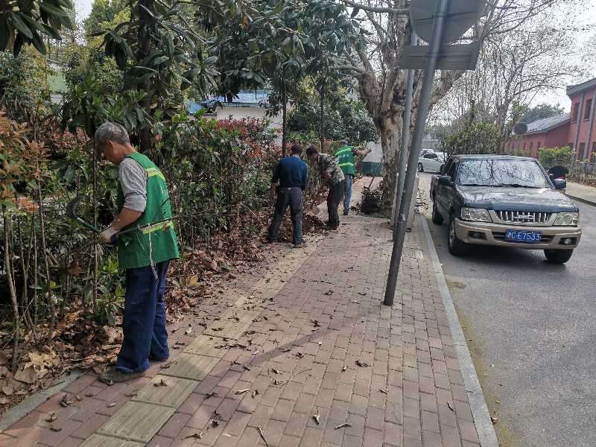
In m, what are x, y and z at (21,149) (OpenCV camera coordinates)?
(-1.81, -0.48, 2.87)

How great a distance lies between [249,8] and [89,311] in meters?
3.91

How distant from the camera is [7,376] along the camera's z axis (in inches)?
122

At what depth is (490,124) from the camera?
869 inches

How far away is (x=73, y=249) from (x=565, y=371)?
15.0 feet

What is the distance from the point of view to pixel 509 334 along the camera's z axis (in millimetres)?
4805

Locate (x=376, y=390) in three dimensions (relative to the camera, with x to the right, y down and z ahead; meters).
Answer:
(0.61, 1.29, 3.41)

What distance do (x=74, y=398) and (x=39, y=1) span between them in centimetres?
264

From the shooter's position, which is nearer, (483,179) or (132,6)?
(132,6)

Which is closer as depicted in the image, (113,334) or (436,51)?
(113,334)

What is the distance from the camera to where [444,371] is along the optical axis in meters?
3.80

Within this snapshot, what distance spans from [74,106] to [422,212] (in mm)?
11392

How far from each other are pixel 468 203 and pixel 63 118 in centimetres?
618

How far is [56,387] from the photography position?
3152 millimetres

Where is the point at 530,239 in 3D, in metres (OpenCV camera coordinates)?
(3.74, 0.26, 7.07)

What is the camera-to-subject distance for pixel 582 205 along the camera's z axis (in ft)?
56.7

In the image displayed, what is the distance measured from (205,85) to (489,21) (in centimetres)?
990

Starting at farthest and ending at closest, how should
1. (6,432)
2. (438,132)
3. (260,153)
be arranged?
(438,132) > (260,153) > (6,432)

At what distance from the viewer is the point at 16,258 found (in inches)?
139

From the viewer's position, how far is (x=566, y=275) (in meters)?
7.02

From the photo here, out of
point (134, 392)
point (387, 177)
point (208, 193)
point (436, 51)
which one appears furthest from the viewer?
point (387, 177)

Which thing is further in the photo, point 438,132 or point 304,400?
point 438,132

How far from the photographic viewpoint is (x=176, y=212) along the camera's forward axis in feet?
17.4
